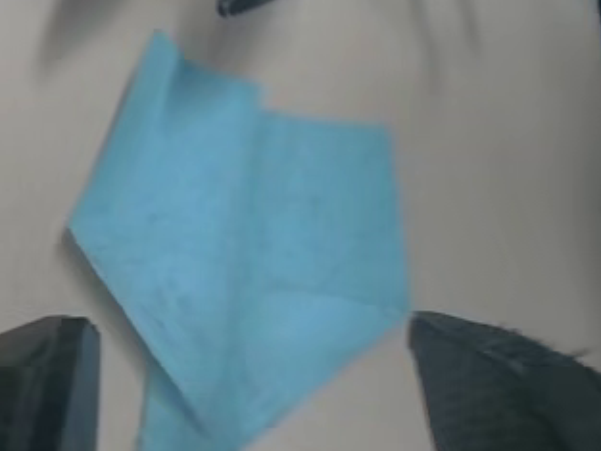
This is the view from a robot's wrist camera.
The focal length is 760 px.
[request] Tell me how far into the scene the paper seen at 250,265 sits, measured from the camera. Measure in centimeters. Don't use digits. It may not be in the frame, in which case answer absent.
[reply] Twenty-two centimetres
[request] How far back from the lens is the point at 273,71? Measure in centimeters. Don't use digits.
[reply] Twenty-eight centimetres
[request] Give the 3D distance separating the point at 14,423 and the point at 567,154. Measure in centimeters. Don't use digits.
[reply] Twenty-six centimetres
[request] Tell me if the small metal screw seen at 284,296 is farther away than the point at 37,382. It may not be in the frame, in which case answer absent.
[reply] absent
